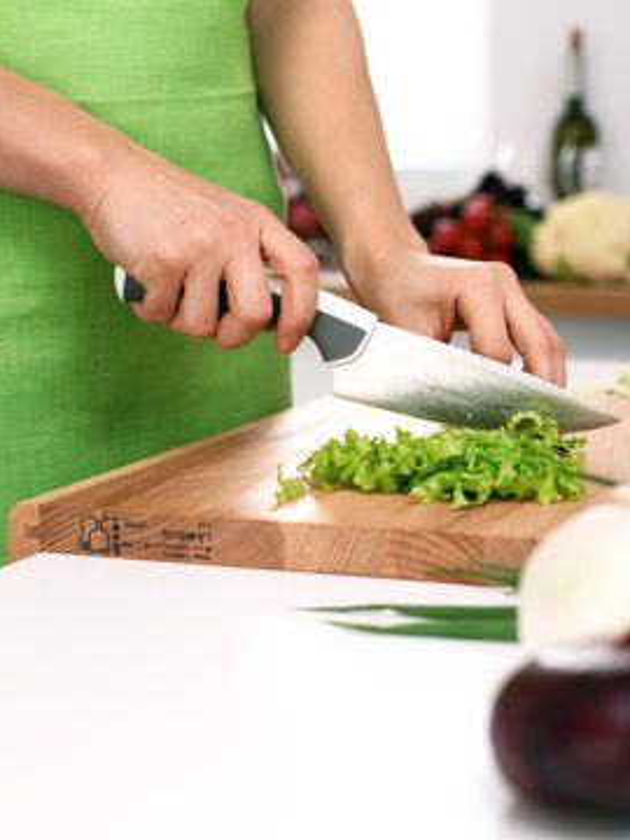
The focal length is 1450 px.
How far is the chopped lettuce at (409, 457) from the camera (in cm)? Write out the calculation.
Edges: (277, 474), (584, 455)
Physical span ≈ 22.1 cm
Span in pixels = √((584 − 277)² + (474 − 455)²) = 308 px
Depth = focal length × physical span / span in pixels = 1450 × 22.1 / 308 = 104.0 cm
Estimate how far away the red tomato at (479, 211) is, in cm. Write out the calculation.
Edges: (477, 194), (477, 232)
Physical span ≈ 7.4 cm
Span in pixels = 232 − 194 = 38 px
Depth = focal length × physical span / span in pixels = 1450 × 7.4 / 38 = 282.4 cm
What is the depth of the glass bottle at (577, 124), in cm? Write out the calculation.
Edges: (578, 27), (565, 198)
Physical span ≈ 38.4 cm
Span in pixels = √((578 − 565)² + (198 − 27)²) = 171 px
Depth = focal length × physical span / span in pixels = 1450 × 38.4 / 171 = 325.6 cm
